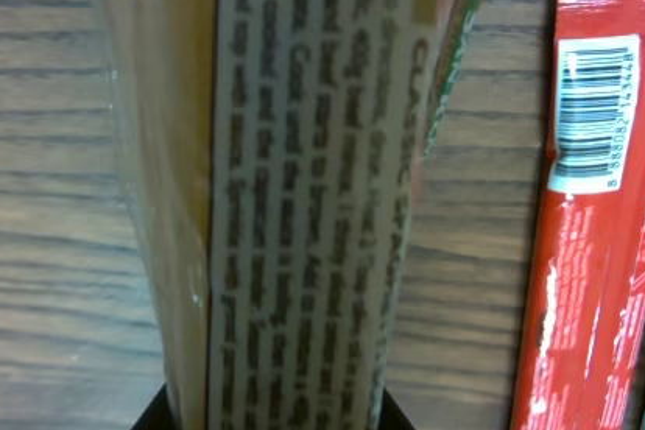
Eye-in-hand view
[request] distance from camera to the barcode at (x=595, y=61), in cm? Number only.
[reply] 10.4
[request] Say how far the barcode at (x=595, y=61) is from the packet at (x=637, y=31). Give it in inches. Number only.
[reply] 0.4
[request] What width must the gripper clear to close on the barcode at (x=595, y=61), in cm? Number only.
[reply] 1.6
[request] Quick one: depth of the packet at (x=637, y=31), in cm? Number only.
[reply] 10.2
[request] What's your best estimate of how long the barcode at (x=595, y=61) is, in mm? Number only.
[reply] 34
